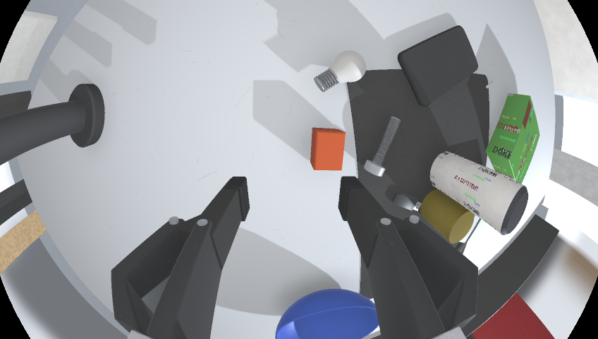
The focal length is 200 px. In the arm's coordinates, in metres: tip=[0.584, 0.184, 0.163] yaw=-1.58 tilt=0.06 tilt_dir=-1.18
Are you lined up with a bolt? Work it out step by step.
Bolt: at (378, 159)
Spot straight below the gripper: (289, 160)
Gap right in the image ≈ 0.093 m
Gap up in the image ≈ 0.005 m
Image right, in the arm's axes = (cos(yaw), sin(yaw)) = (cos(-1.58), sin(-1.58)) = (-0.009, -1.000)
Image up, in the arm's axes = (-sin(yaw), cos(yaw)) = (1.000, -0.009)
Move = gap right · image right + gap up · image up = 0.093 · (-0.009, -1.000) + 0.005 · (1.000, -0.009) = (0.004, -0.093) m
New position = tip + move = (0.584, 0.184) + (0.004, -0.093) = (0.588, 0.091) m
Length of the move = √(0.004² + (-0.093)²) = 0.093 m
Lined up (within 0.02 m)? 0.093 ≥ 0.02, so no
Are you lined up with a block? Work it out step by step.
Block: at (327, 149)
Spot straight below the gripper: (289, 160)
Gap right in the image ≈ 0.034 m
Gap up in the image ≈ 0.018 m
Image right, in the arm's axes = (cos(yaw), sin(yaw)) = (cos(-1.58), sin(-1.58)) = (-0.009, -1.000)
Image up, in the arm's axes = (-sin(yaw), cos(yaw)) = (1.000, -0.009)
Move = gap right · image right + gap up · image up = 0.034 · (-0.009, -1.000) + 0.018 · (1.000, -0.009) = (0.018, -0.034) m
New position = tip + move = (0.584, 0.184) + (0.018, -0.034) = (0.602, 0.150) m
Length of the move = √(0.018² + (-0.034)²) = 0.038 m
Lined up (within 0.02 m)? 0.038 ≥ 0.02, so no
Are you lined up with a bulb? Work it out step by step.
Bulb: at (342, 70)
Spot straight below the gripper: (289, 160)
Gap right in the image ≈ 0.045 m
Gap up in the image ≈ 0.089 m
Image right, in the arm's axes = (cos(yaw), sin(yaw)) = (cos(-1.58), sin(-1.58)) = (-0.009, -1.000)
Image up, in the arm's axes = (-sin(yaw), cos(yaw)) = (1.000, -0.009)
Move = gap right · image right + gap up · image up = 0.045 · (-0.009, -1.000) + 0.089 · (1.000, -0.009) = (0.089, -0.046) m
New position = tip + move = (0.584, 0.184) + (0.089, -0.046) = (0.673, 0.138) m
Length of the move = √(0.089² + (-0.046)²) = 0.100 m
Lined up (within 0.02 m)? 0.100 ≥ 0.02, so no
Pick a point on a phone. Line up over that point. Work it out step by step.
Phone: at (438, 64)
Spot straight below the gripper: (289, 160)
Gap right in the image ≈ 0.177 m
Gap up in the image ≈ 0.124 m
Image right, in the arm's axes = (cos(yaw), sin(yaw)) = (cos(-1.58), sin(-1.58)) = (-0.009, -1.000)
Image up, in the arm's axes = (-sin(yaw), cos(yaw)) = (1.000, -0.009)
Move = gap right · image right + gap up · image up = 0.177 · (-0.009, -1.000) + 0.124 · (1.000, -0.009) = (0.122, -0.178) m
New position = tip + move = (0.584, 0.184) + (0.122, -0.178) = (0.706, 0.006) m
Length of the move = √(0.122² + (-0.178)²) = 0.216 m
Already lined up (within 0.02 m)? 0.216 ≥ 0.02, so no
